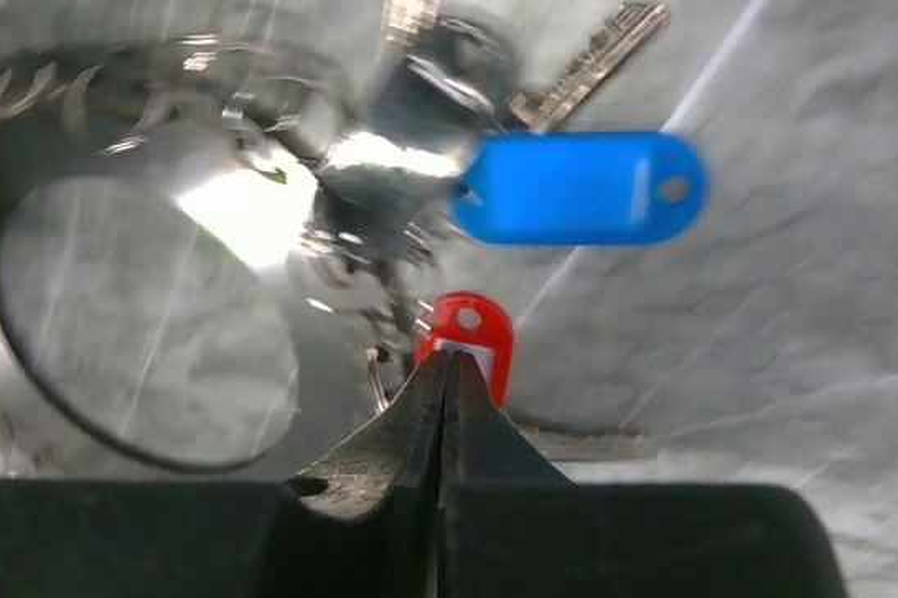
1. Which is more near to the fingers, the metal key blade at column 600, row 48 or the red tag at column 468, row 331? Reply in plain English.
It's the red tag that's closer.
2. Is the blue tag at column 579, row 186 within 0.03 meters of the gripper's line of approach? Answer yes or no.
No.
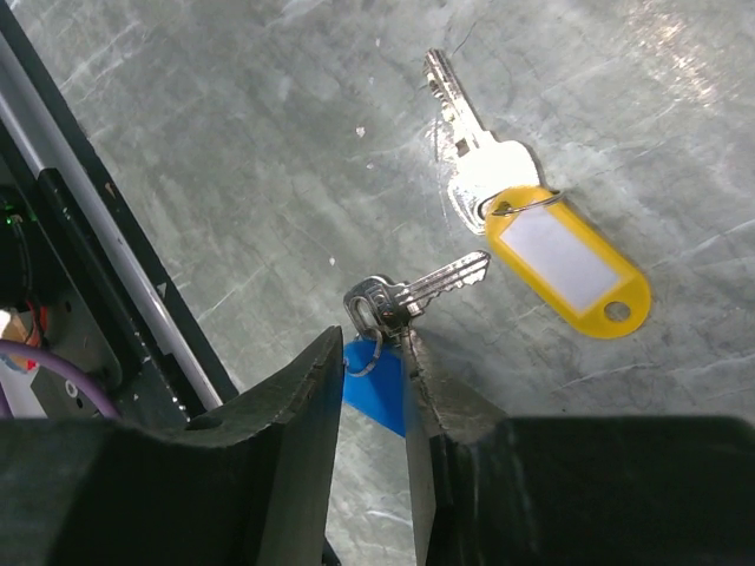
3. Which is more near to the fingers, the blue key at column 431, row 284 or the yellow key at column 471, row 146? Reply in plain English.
It's the blue key that's closer.
